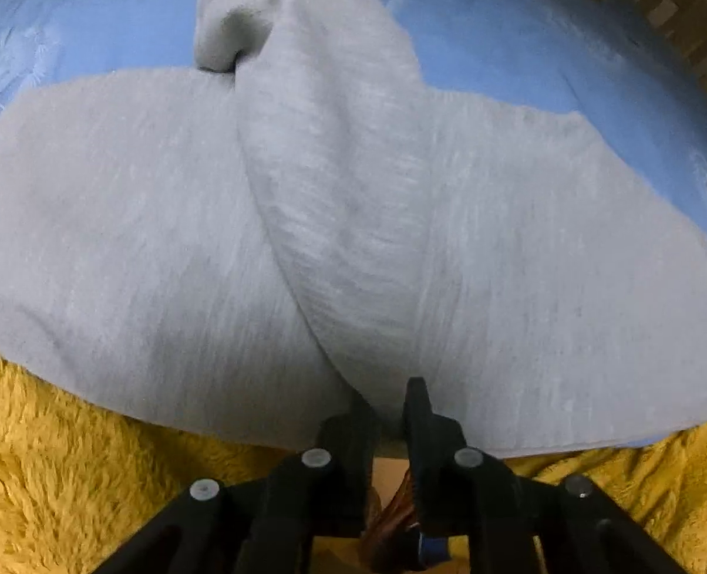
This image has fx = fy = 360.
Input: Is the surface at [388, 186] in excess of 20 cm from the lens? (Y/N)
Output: N.
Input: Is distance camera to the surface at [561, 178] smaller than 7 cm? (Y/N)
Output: N.
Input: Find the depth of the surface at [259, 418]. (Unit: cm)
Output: 10.9 cm.
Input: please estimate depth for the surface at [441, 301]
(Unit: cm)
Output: 13.4 cm.
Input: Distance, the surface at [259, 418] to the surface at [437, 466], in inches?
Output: 2.3 in.
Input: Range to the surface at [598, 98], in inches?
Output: 10.2 in.
